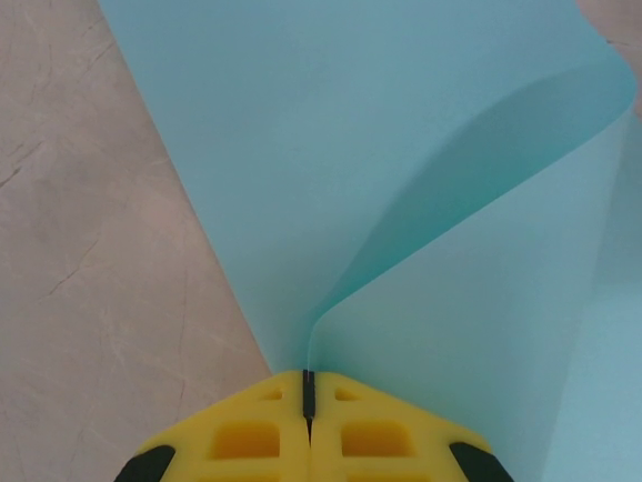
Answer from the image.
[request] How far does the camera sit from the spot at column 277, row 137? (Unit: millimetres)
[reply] 95 mm
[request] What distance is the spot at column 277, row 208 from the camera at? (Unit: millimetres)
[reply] 96 mm
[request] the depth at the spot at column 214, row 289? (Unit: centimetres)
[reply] 10 cm
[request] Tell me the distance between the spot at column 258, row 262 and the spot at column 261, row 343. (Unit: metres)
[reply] 0.02 m
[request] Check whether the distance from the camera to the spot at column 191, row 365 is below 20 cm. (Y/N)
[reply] Y
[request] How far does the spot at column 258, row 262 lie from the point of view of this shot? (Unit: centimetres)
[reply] 10 cm
